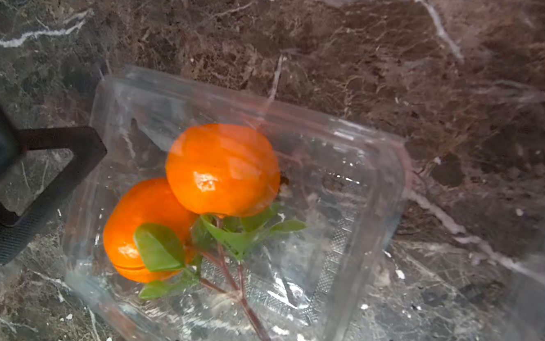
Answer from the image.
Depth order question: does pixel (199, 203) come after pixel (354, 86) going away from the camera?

No.

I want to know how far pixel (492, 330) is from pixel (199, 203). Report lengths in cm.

17.0cm.

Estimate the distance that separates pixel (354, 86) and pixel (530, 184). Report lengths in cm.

10.6cm.

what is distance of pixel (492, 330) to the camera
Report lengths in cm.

13.9cm.

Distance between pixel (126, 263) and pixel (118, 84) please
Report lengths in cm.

16.4cm.

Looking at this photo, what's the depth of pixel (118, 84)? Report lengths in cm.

25.3cm.

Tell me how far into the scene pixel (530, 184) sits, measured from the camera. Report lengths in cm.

14.0cm.

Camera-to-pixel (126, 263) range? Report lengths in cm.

15.0cm.

